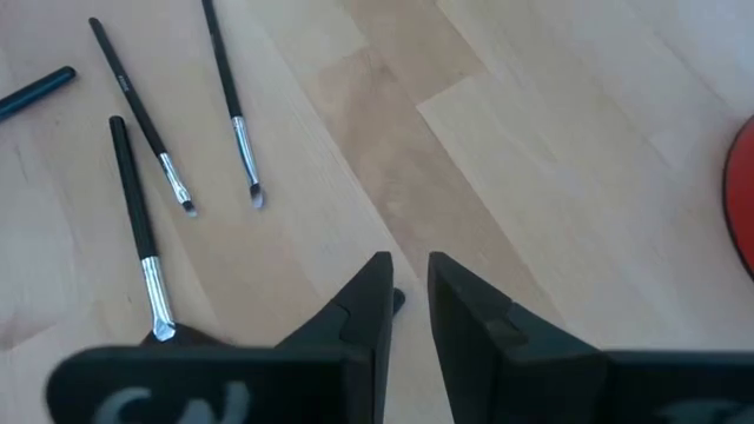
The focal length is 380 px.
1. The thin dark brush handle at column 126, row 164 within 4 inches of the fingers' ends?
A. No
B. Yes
A
